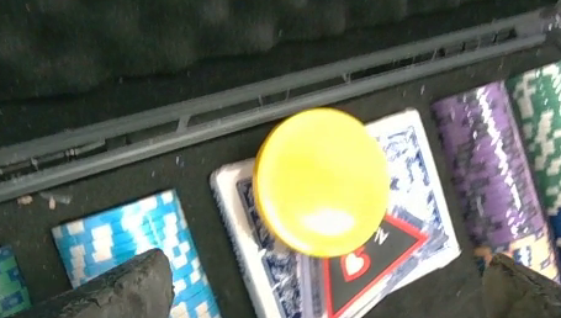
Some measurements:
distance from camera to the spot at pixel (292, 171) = 6.9 inches.
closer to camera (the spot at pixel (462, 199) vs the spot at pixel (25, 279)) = The spot at pixel (25, 279).
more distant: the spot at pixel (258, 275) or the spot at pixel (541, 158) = The spot at pixel (541, 158).
